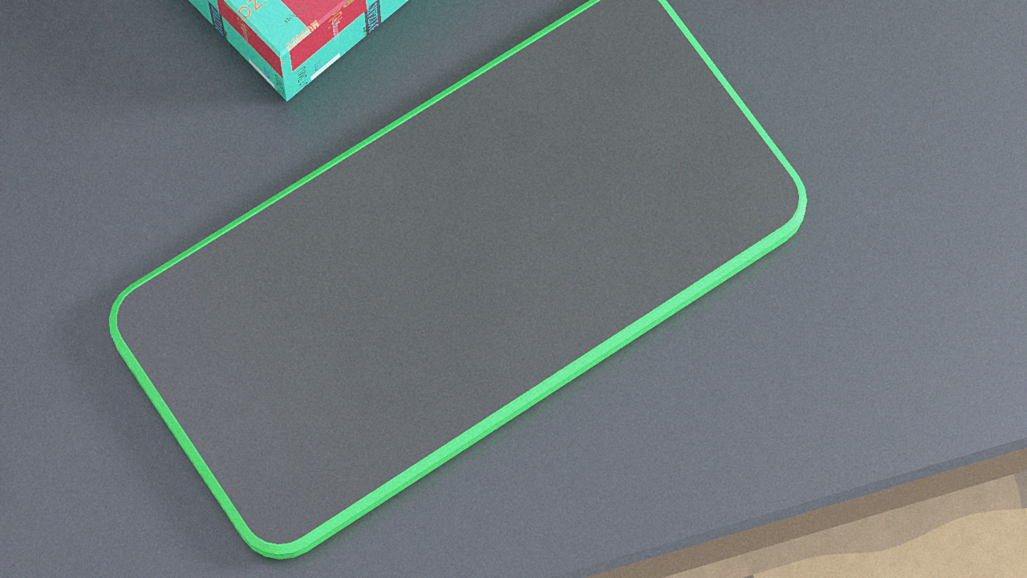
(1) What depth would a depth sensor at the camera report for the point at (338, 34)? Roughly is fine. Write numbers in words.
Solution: seventy-two centimetres
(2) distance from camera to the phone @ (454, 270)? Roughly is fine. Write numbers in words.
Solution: seventy centimetres
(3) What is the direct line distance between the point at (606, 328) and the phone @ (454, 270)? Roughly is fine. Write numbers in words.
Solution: four centimetres
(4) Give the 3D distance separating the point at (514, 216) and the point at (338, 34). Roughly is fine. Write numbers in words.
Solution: six centimetres
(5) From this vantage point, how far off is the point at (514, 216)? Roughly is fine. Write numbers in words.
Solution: seventy-one centimetres
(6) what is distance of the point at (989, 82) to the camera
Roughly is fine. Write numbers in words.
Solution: seventy-three centimetres
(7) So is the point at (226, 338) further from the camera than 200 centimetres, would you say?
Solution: no
